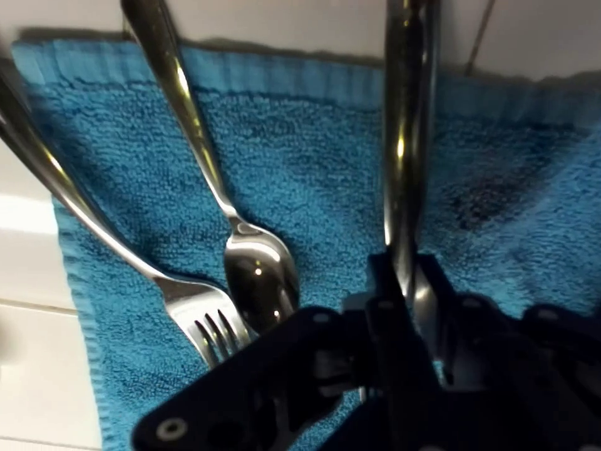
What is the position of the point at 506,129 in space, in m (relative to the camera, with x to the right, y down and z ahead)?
(0.068, -0.032, 0.150)

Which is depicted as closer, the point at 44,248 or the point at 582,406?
the point at 582,406

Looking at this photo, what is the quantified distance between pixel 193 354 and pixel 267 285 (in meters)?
0.063

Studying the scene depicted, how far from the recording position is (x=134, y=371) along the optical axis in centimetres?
23.0

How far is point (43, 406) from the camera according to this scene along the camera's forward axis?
25.7cm

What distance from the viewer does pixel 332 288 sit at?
7.50 inches

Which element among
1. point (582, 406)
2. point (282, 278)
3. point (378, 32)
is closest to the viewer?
point (582, 406)

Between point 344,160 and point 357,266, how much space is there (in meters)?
0.046

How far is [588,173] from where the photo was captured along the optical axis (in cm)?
15.6

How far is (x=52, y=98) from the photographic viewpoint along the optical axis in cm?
15.9

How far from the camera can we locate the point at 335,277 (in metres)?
0.187

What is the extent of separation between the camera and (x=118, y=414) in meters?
0.247

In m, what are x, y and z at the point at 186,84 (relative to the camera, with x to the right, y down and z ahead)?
(-0.037, -0.046, 0.151)

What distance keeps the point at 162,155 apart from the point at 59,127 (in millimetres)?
36

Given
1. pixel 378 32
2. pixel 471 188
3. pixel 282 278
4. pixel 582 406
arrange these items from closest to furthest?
pixel 582 406
pixel 378 32
pixel 471 188
pixel 282 278

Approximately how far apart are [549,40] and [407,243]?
0.078 m

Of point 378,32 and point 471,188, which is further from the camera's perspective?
point 471,188

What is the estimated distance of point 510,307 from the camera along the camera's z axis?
0.617 ft

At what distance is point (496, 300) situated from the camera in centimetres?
18.7

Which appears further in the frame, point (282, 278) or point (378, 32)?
point (282, 278)

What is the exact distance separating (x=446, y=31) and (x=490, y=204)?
2.46 inches

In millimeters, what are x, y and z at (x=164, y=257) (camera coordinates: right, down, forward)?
(-54, 13, 187)

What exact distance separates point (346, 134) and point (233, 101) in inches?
1.55
